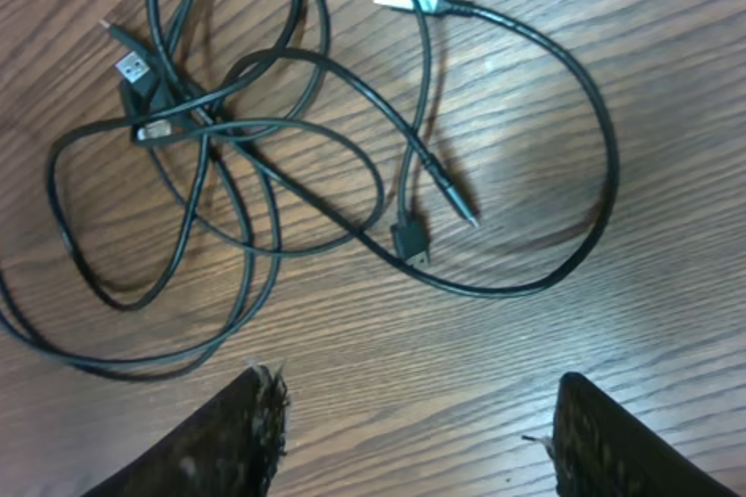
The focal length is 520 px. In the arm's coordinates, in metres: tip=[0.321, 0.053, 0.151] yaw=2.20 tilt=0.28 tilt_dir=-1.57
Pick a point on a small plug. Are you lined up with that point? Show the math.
Small plug: at (410, 239)
Where the gripper would land: (504, 195)
Offset right in the picture ≈ -0.045 m
Offset up in the picture ≈ -0.024 m
Picture right, in the arm's axes = (cos(yaw), sin(yaw)) = (cos(2.20), sin(2.20)) = (-0.589, 0.808)
Picture up, in the arm's axes = (-sin(yaw), cos(yaw)) = (-0.808, -0.589)
Move = offset right × picture right + offset up × picture up = -0.045 × (-0.589, 0.808) + (-0.024) × (-0.808, -0.589) = (0.046, -0.022) m
Goal = tip + move = (0.321, 0.053) + (0.046, -0.022) = (0.367, 0.031) m
Distance to move = √(0.046² + (-0.022)²) = 0.051 m
Lined up (within 0.02 m)? 0.051 ≥ 0.02, so no
